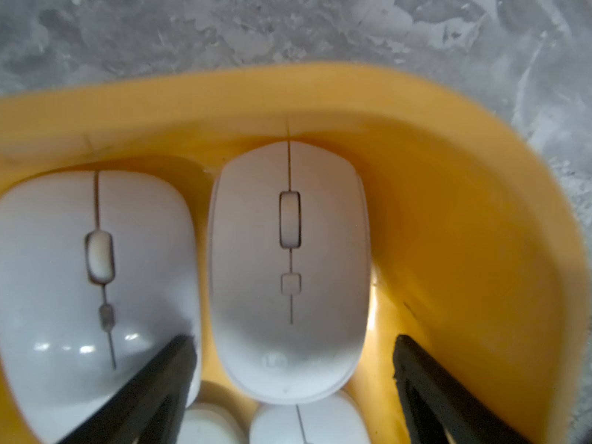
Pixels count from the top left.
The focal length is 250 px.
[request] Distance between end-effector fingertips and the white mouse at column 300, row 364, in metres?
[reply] approx 0.015 metres
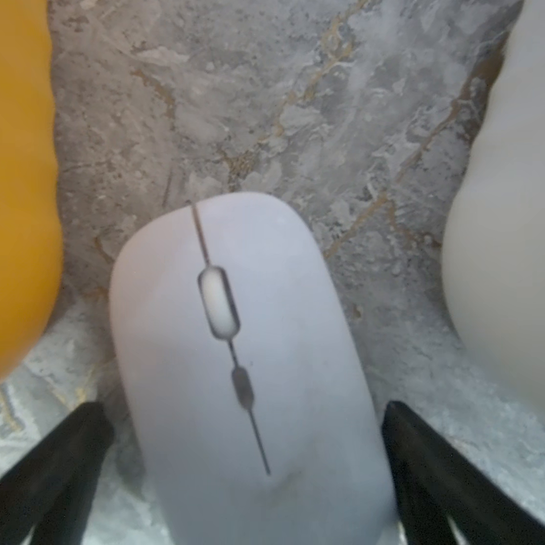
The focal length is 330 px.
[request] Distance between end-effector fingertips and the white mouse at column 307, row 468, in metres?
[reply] approx 0.025 metres
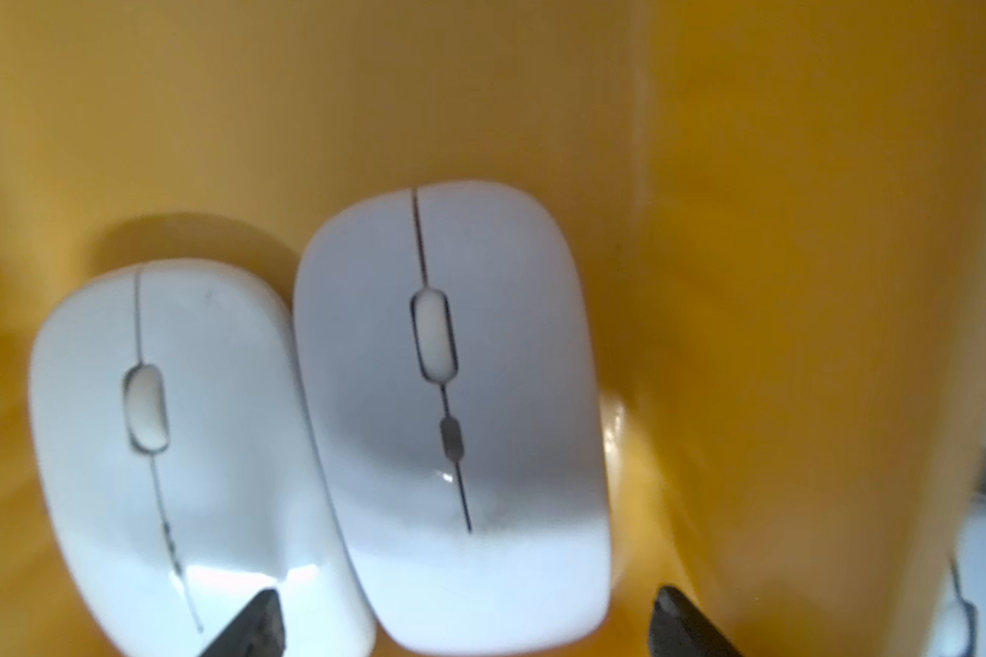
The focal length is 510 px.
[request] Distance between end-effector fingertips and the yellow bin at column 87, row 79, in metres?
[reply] approx 0.126 metres
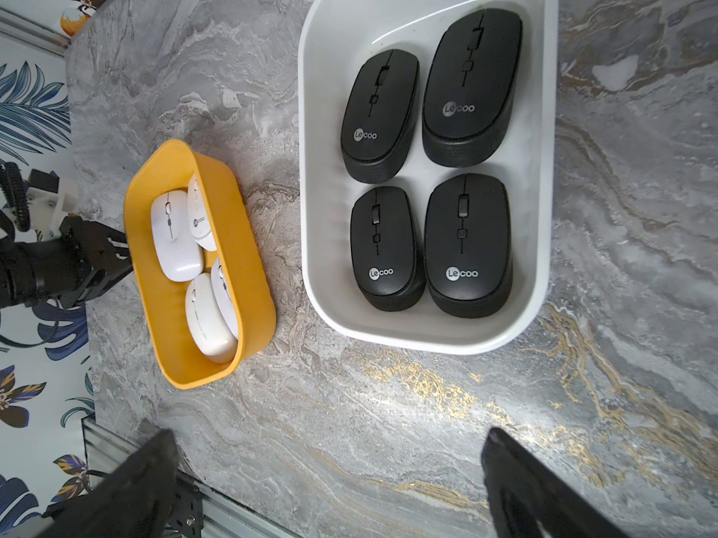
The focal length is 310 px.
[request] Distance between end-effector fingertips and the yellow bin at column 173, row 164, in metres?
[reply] approx 0.384 metres
